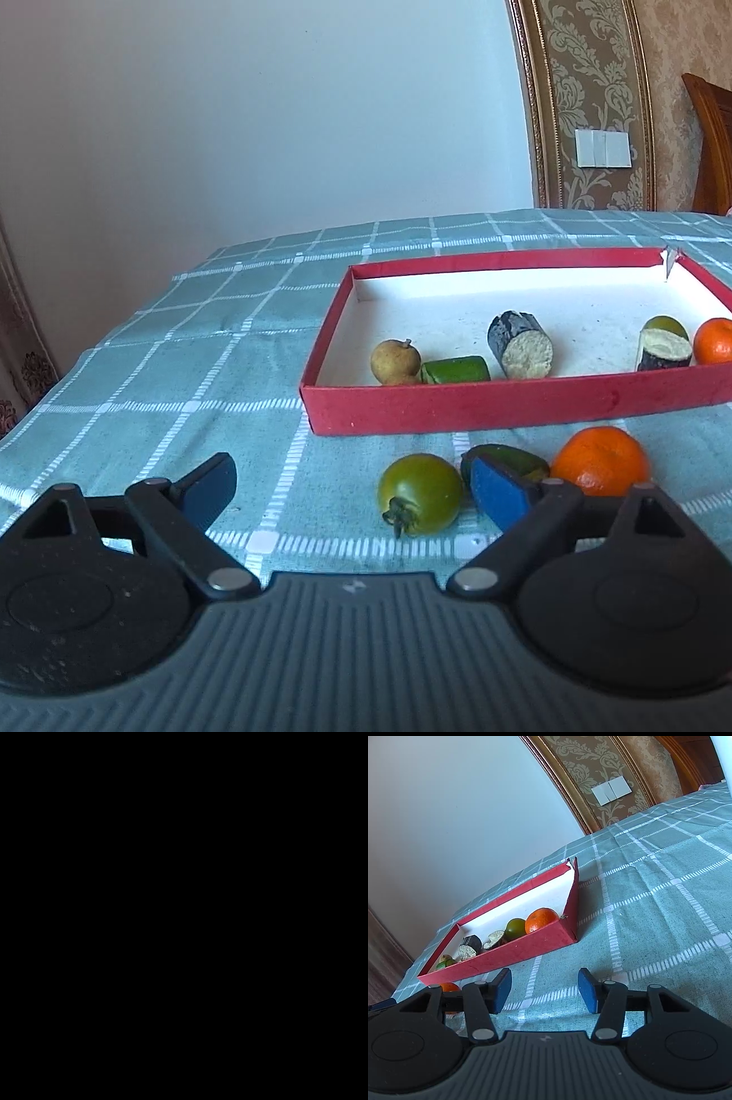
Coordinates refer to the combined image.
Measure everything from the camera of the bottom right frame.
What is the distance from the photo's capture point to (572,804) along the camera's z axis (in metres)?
0.786

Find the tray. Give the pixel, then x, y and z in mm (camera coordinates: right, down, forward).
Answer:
(519, 952), at (-36, 40, 242)

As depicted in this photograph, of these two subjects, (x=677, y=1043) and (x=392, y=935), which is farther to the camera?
(x=392, y=935)

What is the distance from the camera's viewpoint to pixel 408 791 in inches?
29.58

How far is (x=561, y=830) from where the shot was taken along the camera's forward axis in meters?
0.902

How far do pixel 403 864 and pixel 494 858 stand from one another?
0.524 metres

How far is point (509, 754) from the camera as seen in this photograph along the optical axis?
2.387 feet

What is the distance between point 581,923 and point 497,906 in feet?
0.794

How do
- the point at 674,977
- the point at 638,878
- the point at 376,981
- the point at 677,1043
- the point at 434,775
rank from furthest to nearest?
the point at 376,981 > the point at 434,775 > the point at 638,878 > the point at 674,977 > the point at 677,1043

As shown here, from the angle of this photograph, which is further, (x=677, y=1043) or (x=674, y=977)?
(x=674, y=977)

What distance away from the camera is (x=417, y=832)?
85.1 cm

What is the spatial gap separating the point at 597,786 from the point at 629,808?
0.574 ft

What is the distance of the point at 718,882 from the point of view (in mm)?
165

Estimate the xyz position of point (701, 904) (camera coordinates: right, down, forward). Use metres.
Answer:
(0.144, -0.014, 0.161)

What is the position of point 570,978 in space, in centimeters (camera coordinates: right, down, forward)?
(1.9, 5.5, 18.5)

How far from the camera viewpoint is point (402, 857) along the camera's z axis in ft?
2.907

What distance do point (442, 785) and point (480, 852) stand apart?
1.350 feet

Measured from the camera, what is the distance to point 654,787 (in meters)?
0.815
